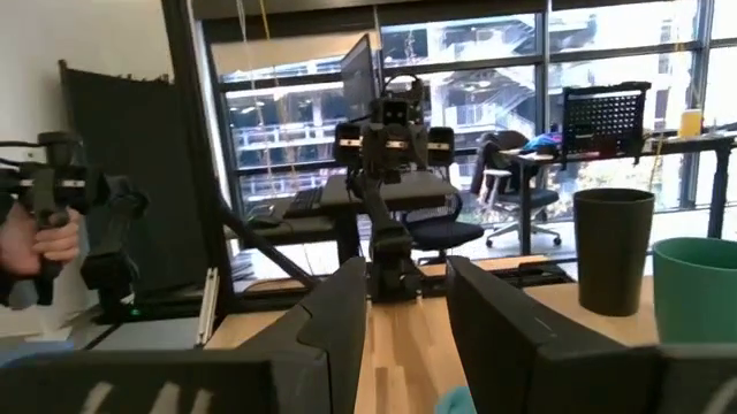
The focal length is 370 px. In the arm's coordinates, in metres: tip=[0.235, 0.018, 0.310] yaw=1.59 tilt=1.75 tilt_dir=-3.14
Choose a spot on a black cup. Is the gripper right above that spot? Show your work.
Black cup: pixel (613, 211)
Spot straight below the gripper: below the picture
Offset right in the picture ≈ 0.226 m
Offset up in the picture ≈ 0.259 m
Picture right, in the arm's axes = (cos(yaw), sin(yaw)) = (cos(1.59), sin(1.59)) = (-0.019, 1.000)
Picture up, in the arm's axes = (-sin(yaw), cos(yaw)) = (-1.000, -0.019)
Move = offset right × picture right + offset up × picture up = 0.226 × (-0.019, 1.000) + 0.259 × (-1.000, -0.019) = (-0.263, 0.221) m
Goal = tip + move = (0.235, 0.018) + (-0.263, 0.221) = (-0.028, 0.239) m
Length of the move = √((-0.263)² + 0.221²) = 0.344 m
Lined up (within 0.02 m)? 0.344 ≥ 0.02, so no
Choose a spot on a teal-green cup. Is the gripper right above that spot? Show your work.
Teal-green cup: pixel (705, 314)
Spot straight below the gripper: below the picture
Offset right in the picture ≈ 0.234 m
Offset up in the picture ≈ 0.157 m
Picture right, in the arm's axes = (cos(yaw), sin(yaw)) = (cos(1.59), sin(1.59)) = (-0.019, 1.000)
Picture up, in the arm's axes = (-sin(yaw), cos(yaw)) = (-1.000, -0.019)
Move = offset right × picture right + offset up × picture up = 0.234 × (-0.019, 1.000) + 0.157 × (-1.000, -0.019) = (-0.161, 0.231) m
Goal = tip + move = (0.235, 0.018) + (-0.161, 0.231) = (0.074, 0.249) m
Length of the move = √((-0.161)² + 0.231²) = 0.282 m
Lined up (within 0.02 m)? 0.282 ≥ 0.02, so no
